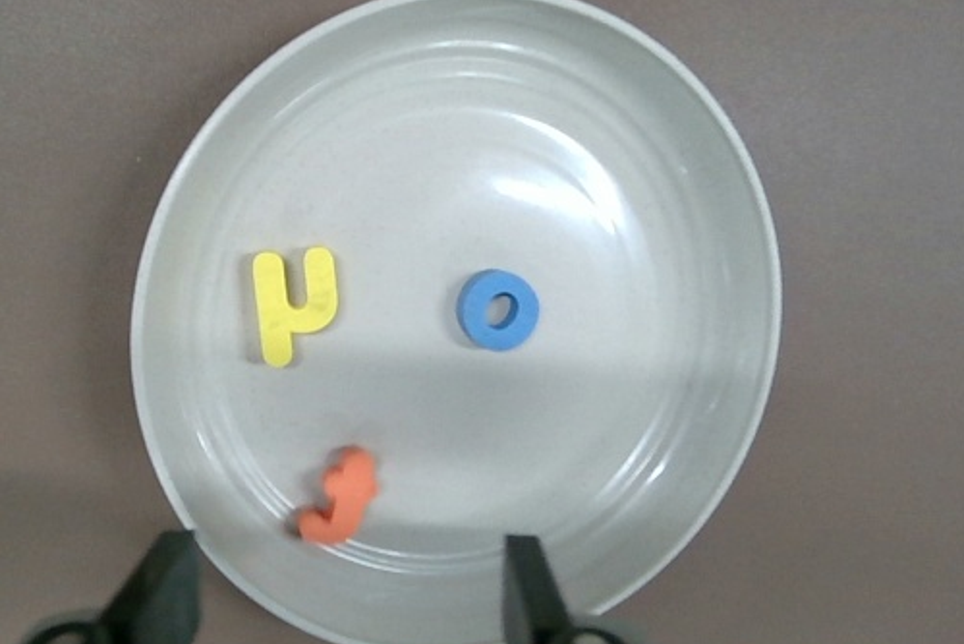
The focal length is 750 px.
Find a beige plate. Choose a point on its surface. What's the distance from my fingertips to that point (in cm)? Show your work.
Where the fingertips would meet: pixel (355, 569), depth ≈ 16.4 cm
Beige plate: pixel (615, 180), depth ≈ 23.7 cm
Forward = object depth - fingertip depth = 23.7 - 16.4 = 7.3 cm
Right of the fingertips ≈ 7.8 cm
Down from the fingertips ≈ -9.7 cm
Distance = √(forward² + right² + down²) = √(7.3² + 7.8² + (-9.7)²) = 14.4 cm
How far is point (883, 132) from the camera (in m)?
0.268
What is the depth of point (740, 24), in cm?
24.9
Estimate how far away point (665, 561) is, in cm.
24.4
